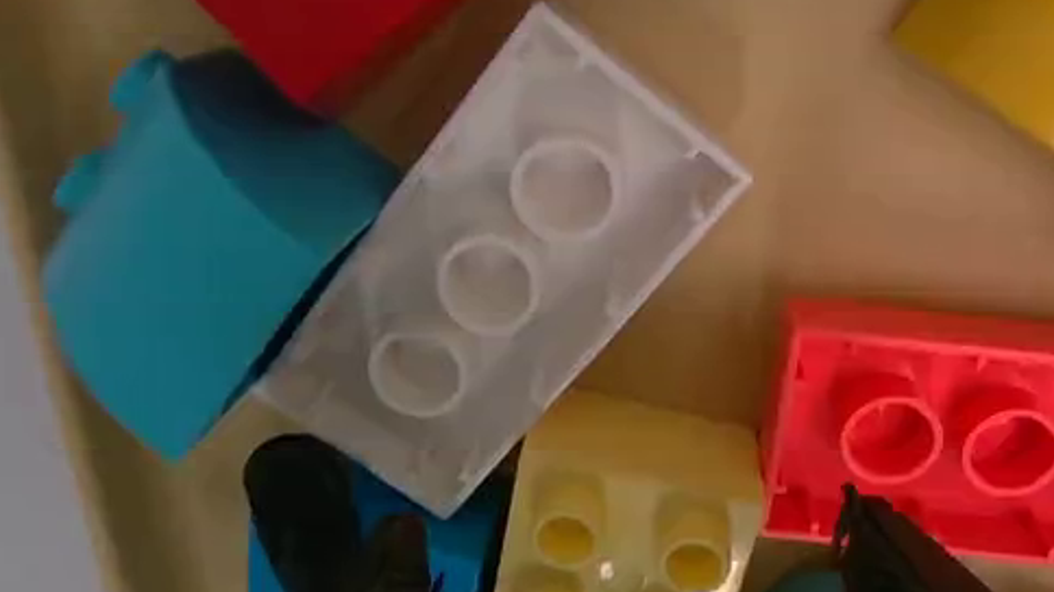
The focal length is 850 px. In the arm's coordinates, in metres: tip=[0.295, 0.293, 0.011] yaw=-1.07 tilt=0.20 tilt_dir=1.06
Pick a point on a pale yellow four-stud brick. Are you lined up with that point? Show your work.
Pale yellow four-stud brick: pixel (628, 551)
Going straight down, the gripper lands at: (650, 465)
Offset right in the image ≈ -0.003 m
Offset up in the image ≈ -0.012 m
Image right, in the arm's axes = (cos(yaw), sin(yaw)) = (cos(-1.07), sin(-1.07)) = (0.480, -0.877)
Image up, in the arm's axes = (-sin(yaw), cos(yaw)) = (0.877, 0.480)
Move = offset right * image right + offset up * image up = -0.003 * (0.480, -0.877) + (-0.012) * (0.877, 0.480) = (-0.012, -0.003) m
Target = tip + move = (0.295, 0.293) + (-0.012, -0.003) = (0.283, 0.290) m
Length of the move = sqrt((-0.012)^2 + (-0.003)^2) = 0.012 m
Lined up (within 0.02 m)? 0.012 < 0.02, so yes
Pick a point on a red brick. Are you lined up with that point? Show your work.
Red brick: pixel (1009, 438)
Going straight down, the gripper lands at: (650, 465)
Offset right in the image ≈ 0.048 m
Offset up in the image ≈ 0.001 m
Image right, in the arm's axes = (cos(yaw), sin(yaw)) = (cos(-1.07), sin(-1.07)) = (0.480, -0.877)
Image up, in the arm's axes = (-sin(yaw), cos(yaw)) = (0.877, 0.480)
Move = offset right * image right + offset up * image up = 0.048 * (0.480, -0.877) + 0.001 * (0.877, 0.480) = (0.024, -0.042) m
Target = tip + move = (0.295, 0.293) + (0.024, -0.042) = (0.319, 0.251) m
Length of the move = sqrt(0.024^2 + (-0.042)^2) = 0.048 m
Lined up (within 0.02 m)? 0.048 >= 0.02, so no
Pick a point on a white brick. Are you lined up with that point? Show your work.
White brick: pixel (506, 255)
Going straight down, the gripper lands at: (650, 465)
Offset right in the image ≈ -0.018 m
Offset up in the image ≈ 0.028 m
Image right, in the arm's axes = (cos(yaw), sin(yaw)) = (cos(-1.07), sin(-1.07)) = (0.480, -0.877)
Image up, in the arm's axes = (-sin(yaw), cos(yaw)) = (0.877, 0.480)
Move = offset right * image right + offset up * image up = -0.018 * (0.480, -0.877) + 0.028 * (0.877, 0.480) = (0.016, 0.029) m
Target = tip + move = (0.295, 0.293) + (0.016, 0.029) = (0.311, 0.322) m
Length of the move = sqrt(0.016^2 + 0.029^2) = 0.033 m
Lined up (within 0.02 m)? 0.033 >= 0.02, so no
